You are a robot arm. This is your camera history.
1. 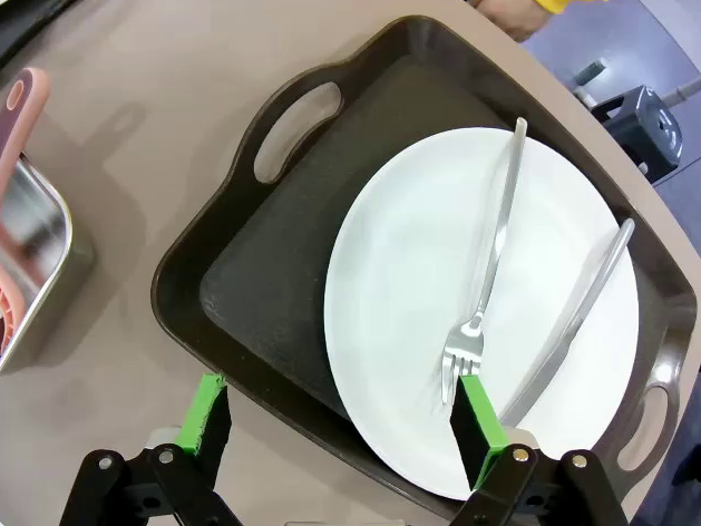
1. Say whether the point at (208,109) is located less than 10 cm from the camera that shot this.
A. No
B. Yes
A
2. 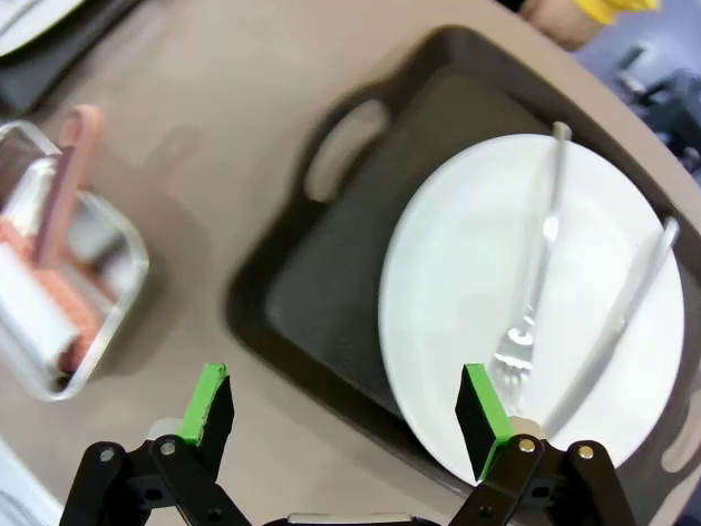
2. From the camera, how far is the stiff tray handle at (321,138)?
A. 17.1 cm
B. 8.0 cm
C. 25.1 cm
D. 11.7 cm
C
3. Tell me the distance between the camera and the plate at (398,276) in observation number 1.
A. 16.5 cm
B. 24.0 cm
B
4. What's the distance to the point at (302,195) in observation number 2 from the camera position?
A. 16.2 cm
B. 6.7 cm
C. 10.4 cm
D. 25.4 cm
D
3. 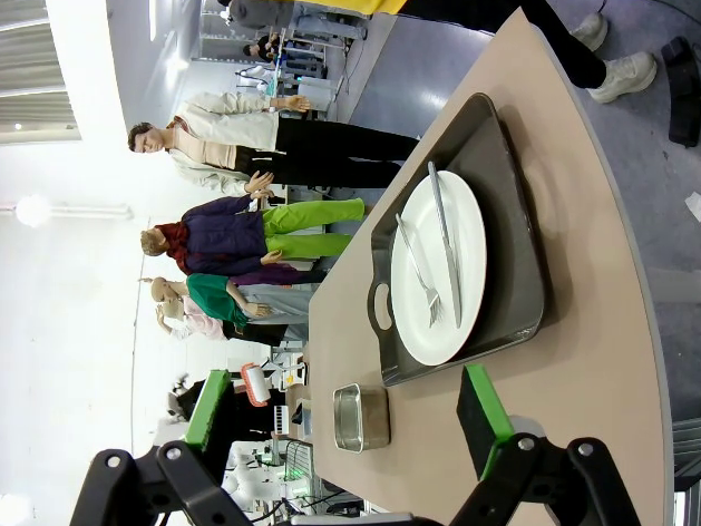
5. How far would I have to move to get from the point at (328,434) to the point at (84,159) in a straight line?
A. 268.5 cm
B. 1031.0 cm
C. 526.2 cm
C
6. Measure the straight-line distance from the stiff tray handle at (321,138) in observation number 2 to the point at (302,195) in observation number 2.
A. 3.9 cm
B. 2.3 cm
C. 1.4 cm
A
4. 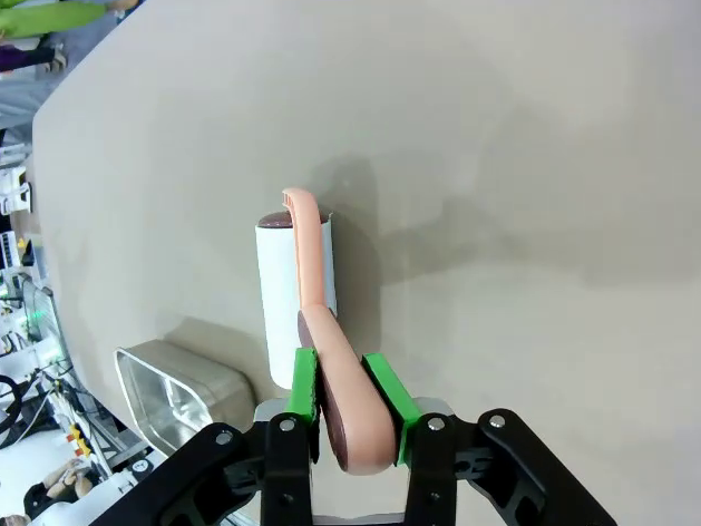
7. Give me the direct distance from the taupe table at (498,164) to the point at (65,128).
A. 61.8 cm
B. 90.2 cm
A
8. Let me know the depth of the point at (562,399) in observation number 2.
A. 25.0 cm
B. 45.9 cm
A
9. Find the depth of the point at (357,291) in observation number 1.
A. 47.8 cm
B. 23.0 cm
B
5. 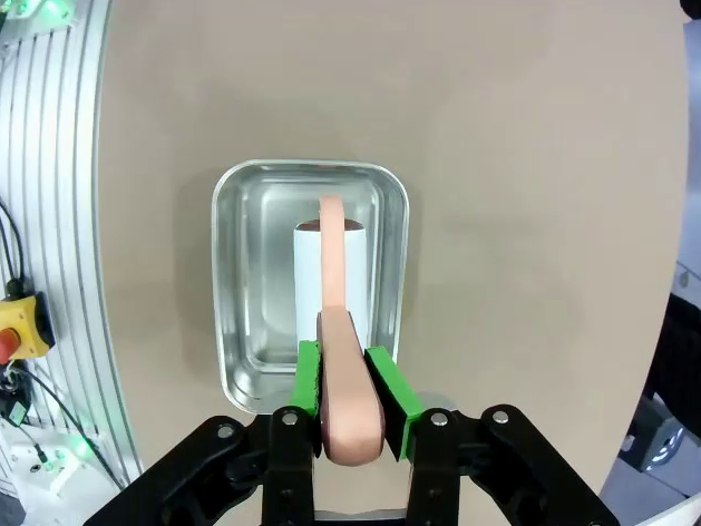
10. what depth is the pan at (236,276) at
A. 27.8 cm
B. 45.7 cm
A
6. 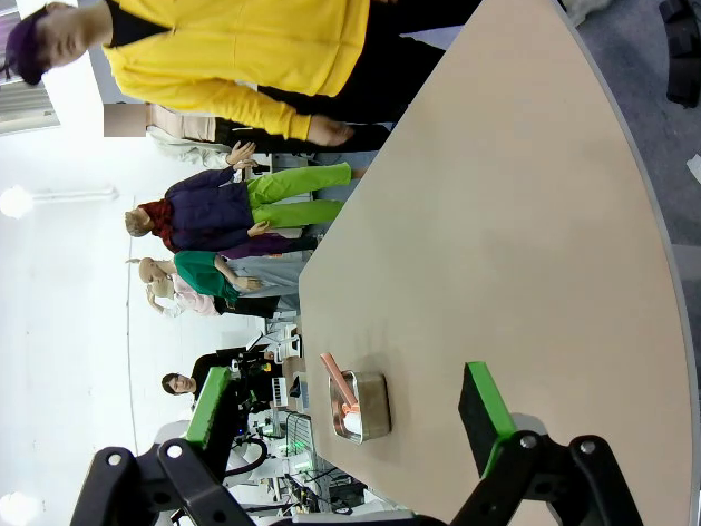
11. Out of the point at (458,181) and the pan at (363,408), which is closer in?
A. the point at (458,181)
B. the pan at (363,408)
A
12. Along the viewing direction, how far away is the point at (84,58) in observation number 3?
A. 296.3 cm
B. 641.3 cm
A
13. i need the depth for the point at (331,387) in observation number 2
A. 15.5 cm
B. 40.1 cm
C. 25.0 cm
C
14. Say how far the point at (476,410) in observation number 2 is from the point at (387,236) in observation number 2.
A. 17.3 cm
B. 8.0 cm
A
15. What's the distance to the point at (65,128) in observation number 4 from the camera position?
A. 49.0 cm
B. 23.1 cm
A
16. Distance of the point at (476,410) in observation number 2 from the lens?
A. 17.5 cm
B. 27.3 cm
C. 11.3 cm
C
